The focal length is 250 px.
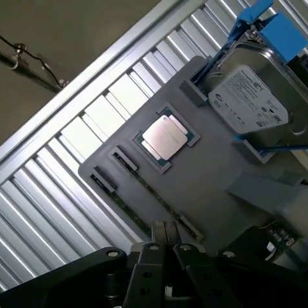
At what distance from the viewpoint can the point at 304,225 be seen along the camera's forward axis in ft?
0.575

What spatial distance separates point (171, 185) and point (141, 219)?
0.182 ft

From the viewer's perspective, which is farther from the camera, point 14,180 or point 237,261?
point 14,180

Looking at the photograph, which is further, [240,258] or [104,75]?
[104,75]

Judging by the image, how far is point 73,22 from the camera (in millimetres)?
1098

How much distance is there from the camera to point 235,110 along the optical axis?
0.846 ft

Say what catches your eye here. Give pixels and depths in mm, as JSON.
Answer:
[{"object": "drive", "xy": [254, 102], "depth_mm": 218}, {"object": "CPU", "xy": [164, 136], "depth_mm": 293}, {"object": "ram", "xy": [155, 193], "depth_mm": 306}]

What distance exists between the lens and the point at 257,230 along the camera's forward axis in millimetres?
271

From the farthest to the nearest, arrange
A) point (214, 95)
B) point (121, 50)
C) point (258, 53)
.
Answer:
1. point (121, 50)
2. point (214, 95)
3. point (258, 53)

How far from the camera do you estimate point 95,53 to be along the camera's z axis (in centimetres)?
109.5

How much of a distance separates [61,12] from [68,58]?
20.9 cm

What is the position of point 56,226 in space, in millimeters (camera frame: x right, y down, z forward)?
(-123, 92, 311)

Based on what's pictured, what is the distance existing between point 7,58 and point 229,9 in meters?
0.383

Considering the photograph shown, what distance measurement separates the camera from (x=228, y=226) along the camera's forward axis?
0.312 meters

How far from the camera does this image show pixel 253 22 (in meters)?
0.159

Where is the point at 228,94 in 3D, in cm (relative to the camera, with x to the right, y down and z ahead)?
(7.1, -5.6, 24.3)

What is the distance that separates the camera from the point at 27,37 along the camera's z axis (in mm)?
1095

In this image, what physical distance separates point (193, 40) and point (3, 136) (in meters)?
1.064
